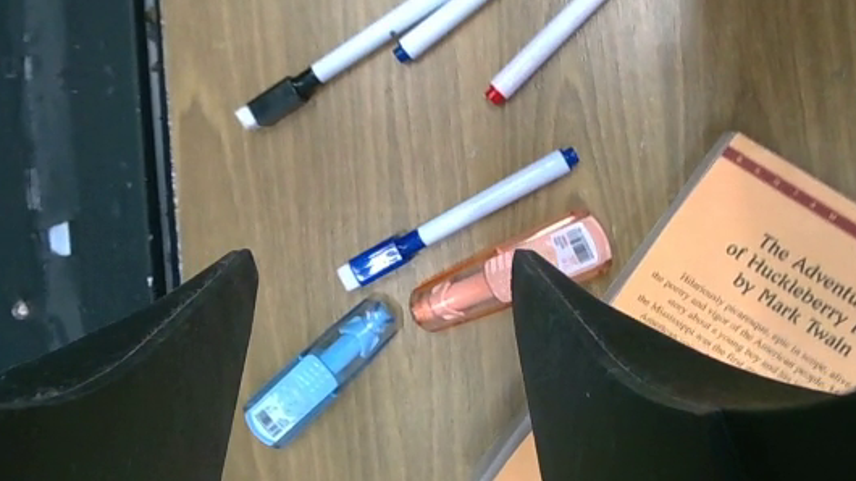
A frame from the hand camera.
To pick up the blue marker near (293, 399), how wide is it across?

2.2 cm

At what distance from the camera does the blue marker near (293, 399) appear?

27.8 cm

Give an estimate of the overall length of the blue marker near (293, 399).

8.6 cm

